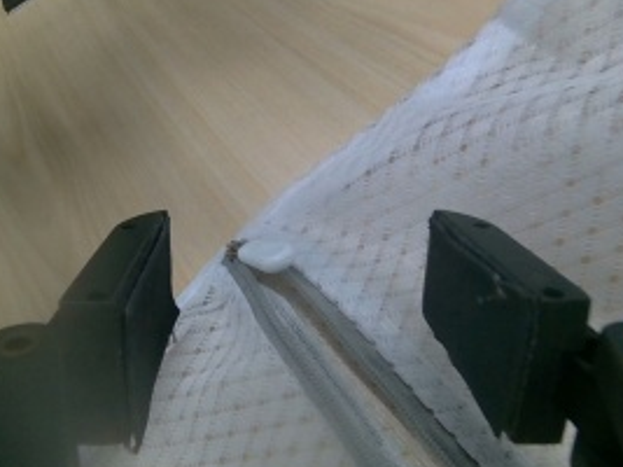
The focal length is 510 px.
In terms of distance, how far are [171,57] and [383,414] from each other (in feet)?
0.571

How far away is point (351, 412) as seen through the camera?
5.23 inches

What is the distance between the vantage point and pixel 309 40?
7.93 inches

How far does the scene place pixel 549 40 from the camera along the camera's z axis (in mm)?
148

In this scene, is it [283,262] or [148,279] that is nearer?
[148,279]

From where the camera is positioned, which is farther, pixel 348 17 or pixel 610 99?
pixel 348 17

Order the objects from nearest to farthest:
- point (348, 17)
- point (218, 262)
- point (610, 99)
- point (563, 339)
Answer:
point (563, 339) < point (610, 99) < point (218, 262) < point (348, 17)

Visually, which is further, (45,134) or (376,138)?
(45,134)

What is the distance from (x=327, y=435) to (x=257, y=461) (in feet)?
0.065

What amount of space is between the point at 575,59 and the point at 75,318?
143 mm

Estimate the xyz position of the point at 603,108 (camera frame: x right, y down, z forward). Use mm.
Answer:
(74, -32, 138)

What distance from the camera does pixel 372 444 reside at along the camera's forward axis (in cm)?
12.7

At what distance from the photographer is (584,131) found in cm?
13.7

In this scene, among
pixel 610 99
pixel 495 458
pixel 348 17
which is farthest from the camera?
pixel 348 17

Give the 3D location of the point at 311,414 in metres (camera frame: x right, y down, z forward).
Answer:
(0.000, 0.047, 0.135)

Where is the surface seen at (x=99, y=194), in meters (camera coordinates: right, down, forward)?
(-0.085, -0.015, 0.193)

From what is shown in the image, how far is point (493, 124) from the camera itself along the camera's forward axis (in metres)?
0.148

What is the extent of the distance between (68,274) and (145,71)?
100mm

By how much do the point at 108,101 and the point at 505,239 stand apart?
0.190 m

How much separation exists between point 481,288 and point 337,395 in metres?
0.067

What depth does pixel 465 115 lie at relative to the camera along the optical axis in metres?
0.153

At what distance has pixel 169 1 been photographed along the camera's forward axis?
243 millimetres

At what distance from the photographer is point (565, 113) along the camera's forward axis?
141 millimetres
